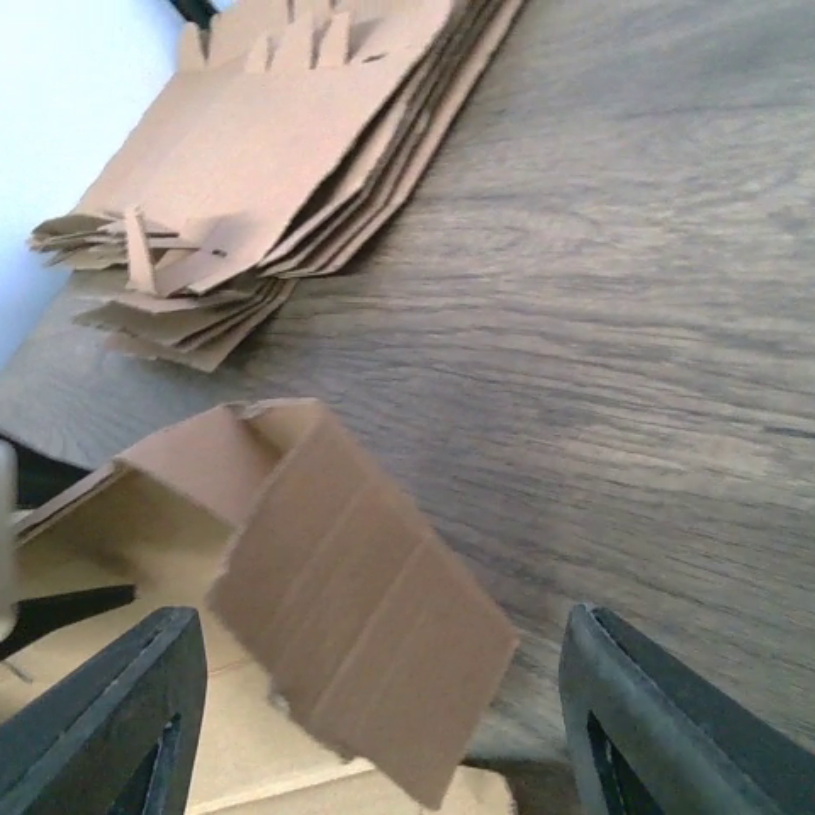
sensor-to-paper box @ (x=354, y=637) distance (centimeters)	15
